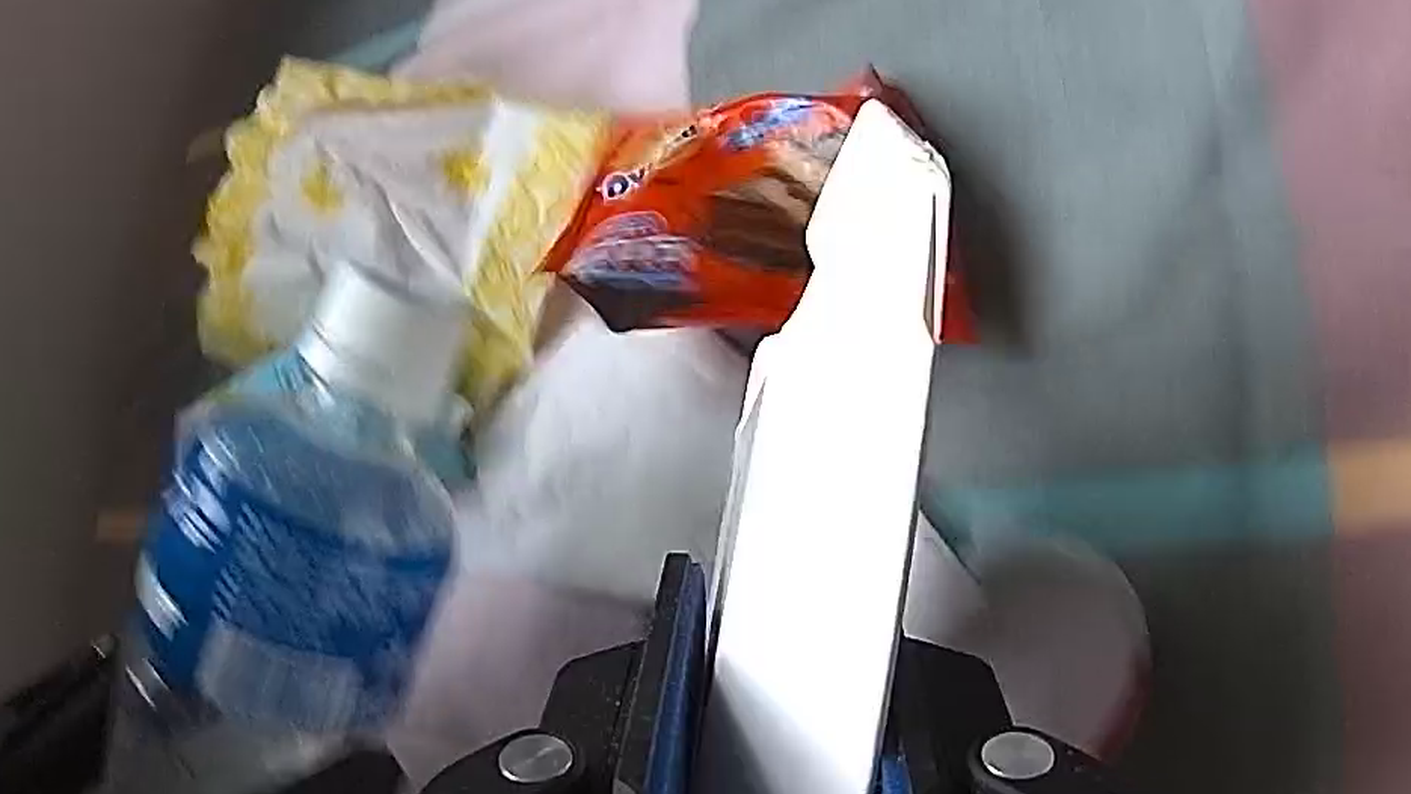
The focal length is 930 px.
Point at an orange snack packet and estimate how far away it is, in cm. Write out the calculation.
Position in the image: (691, 219)
Edges: (624, 330), (789, 93)
Size in pixels = √((789 - 624)² + (330 - 93)²) = 289 px
Actual size ≈ 6.5 cm
Distance = focal length · actual size / size in pixels = 930 · 6.5 / 289 = 20.9 cm
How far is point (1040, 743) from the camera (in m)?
0.08
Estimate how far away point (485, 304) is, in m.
0.26
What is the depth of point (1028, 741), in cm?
7.9
